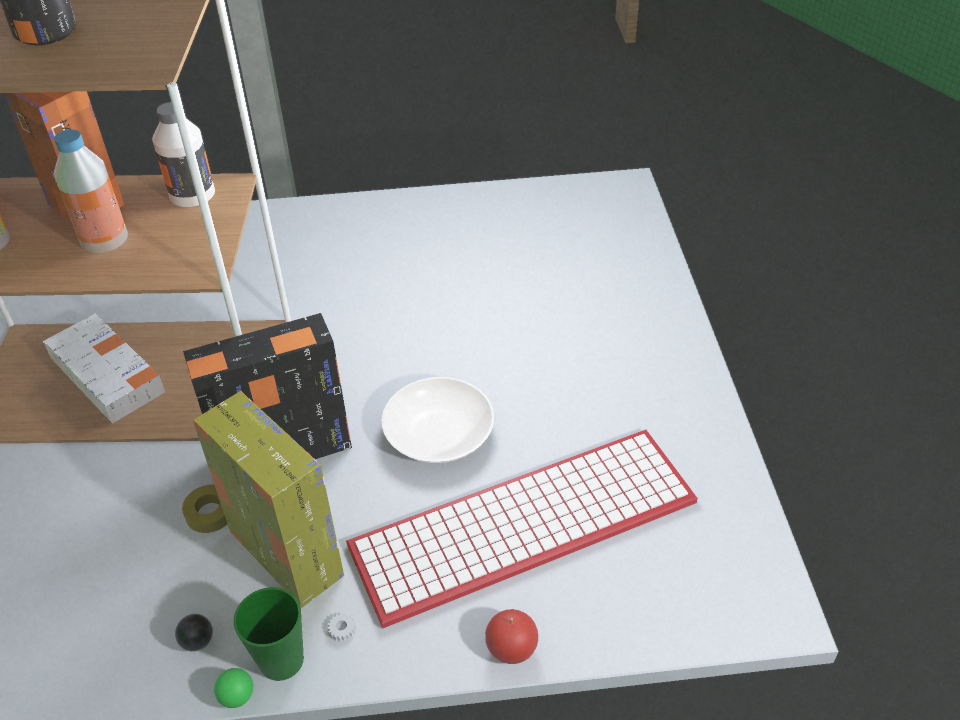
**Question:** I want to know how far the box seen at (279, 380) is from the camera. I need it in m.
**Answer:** 1.27 m.

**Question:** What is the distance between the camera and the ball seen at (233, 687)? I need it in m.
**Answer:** 1.12 m.

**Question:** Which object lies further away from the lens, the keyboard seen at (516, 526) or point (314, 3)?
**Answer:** Point (314, 3).

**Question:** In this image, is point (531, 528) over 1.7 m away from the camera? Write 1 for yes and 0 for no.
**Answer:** 0

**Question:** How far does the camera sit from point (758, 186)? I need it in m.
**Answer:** 2.91 m.

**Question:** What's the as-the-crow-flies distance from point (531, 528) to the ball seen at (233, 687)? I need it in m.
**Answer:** 0.40 m.

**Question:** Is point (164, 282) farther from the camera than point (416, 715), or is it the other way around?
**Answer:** Point (416, 715).

